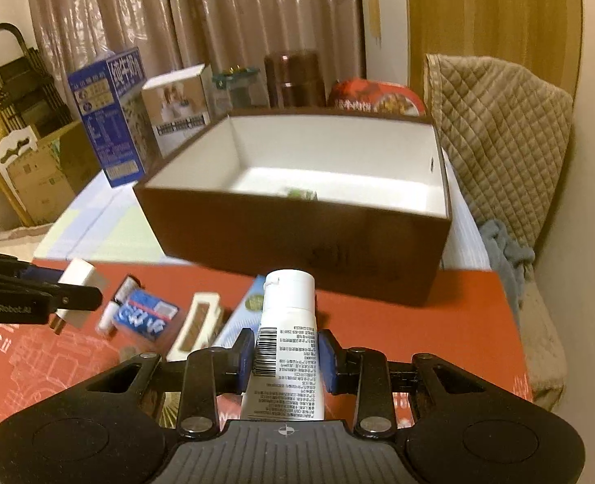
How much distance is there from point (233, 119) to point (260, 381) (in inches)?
18.82

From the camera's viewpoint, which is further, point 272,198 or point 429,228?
point 272,198

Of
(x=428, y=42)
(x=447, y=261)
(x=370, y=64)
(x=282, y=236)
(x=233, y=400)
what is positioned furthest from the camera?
(x=370, y=64)

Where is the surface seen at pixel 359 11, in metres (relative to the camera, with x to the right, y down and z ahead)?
(0.287, -1.044, 1.066)

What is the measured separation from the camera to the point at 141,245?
43.0 centimetres

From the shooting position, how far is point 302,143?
19.18 inches

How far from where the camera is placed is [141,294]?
316mm

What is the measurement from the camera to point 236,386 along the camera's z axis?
9.0 cm

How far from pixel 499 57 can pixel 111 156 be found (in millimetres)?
894

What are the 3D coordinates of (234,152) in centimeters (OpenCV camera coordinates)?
(-11.3, -16.5, 53.3)

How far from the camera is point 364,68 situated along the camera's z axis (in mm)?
1260

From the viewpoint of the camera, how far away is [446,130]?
0.586 metres

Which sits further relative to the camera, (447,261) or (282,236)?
(447,261)

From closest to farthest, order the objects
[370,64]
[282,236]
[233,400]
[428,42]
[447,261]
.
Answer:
[233,400], [282,236], [447,261], [428,42], [370,64]

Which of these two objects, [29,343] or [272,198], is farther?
[29,343]

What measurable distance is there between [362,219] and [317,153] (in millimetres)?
275

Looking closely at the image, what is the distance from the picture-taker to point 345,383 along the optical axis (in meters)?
0.092

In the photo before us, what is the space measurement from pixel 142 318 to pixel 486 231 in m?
0.716

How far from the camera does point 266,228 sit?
29.5 centimetres

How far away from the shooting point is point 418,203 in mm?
431

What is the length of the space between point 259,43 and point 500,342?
149.7 cm

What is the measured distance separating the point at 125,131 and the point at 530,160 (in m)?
0.919

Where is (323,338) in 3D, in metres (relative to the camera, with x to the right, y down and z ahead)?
(0.011, 0.039, 0.119)
